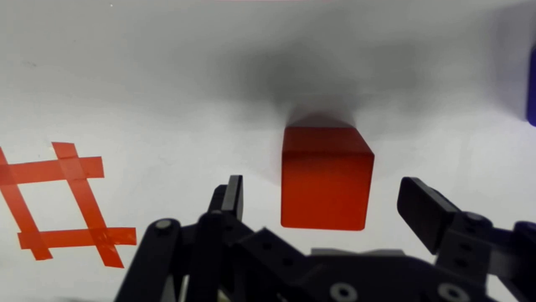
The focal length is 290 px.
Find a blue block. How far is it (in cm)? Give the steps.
Location: (532, 87)
Endpoints: (530, 50), (530, 124)
Size in pixels = 124 − 50 = 74 px
Real size ≈ 4.5 cm
Depth = focal length × real size ÷ size in pixels = 290 × 4.5 ÷ 74 = 17.6 cm
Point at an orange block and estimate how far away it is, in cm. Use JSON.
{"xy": [326, 191], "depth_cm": 16.2}
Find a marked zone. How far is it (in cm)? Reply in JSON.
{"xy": [58, 205], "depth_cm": 24.6}
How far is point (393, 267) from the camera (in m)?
0.08
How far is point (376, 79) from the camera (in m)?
0.19
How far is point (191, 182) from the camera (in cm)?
22.6
